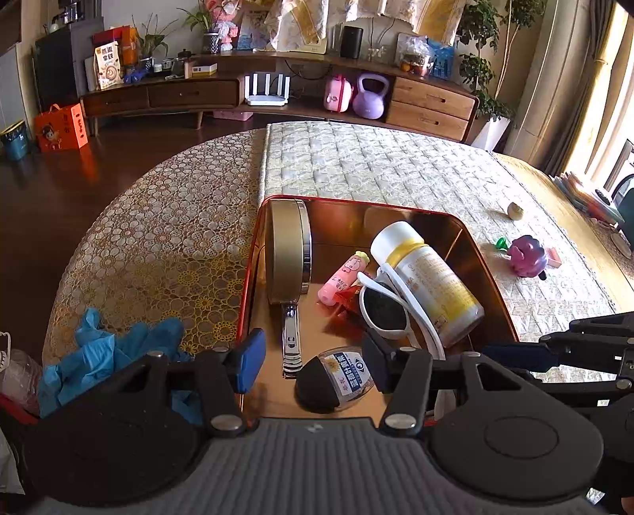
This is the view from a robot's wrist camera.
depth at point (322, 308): 24.0 centimeters
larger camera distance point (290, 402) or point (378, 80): point (378, 80)
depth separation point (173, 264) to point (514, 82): 104.6 centimeters
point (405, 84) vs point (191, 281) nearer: point (191, 281)
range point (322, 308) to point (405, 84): 157.8 centimeters
